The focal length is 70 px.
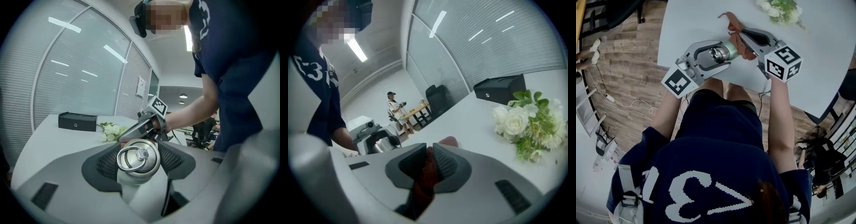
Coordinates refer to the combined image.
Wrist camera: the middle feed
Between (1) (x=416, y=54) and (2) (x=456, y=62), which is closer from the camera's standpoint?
(2) (x=456, y=62)

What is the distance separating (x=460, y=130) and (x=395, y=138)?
0.210 metres

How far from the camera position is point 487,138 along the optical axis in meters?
0.129

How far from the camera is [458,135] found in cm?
20.6

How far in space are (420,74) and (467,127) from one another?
1.912 metres

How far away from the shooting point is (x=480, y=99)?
1.055ft

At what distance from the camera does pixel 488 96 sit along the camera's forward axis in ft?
0.794

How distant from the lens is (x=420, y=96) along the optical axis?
2840mm

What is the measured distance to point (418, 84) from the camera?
237.0 cm

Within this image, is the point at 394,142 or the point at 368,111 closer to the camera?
the point at 394,142

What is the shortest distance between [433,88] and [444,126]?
1.085 meters

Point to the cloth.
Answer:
(428, 172)

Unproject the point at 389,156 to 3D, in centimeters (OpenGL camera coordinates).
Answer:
(-4.4, -5.0, -5.9)

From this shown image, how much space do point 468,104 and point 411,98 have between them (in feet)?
8.791

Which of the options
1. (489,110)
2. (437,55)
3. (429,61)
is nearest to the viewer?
(489,110)

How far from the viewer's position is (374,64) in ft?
6.517

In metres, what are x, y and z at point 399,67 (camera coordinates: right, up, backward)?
(-1.343, 2.005, -2.517)

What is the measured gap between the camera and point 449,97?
1.312 metres
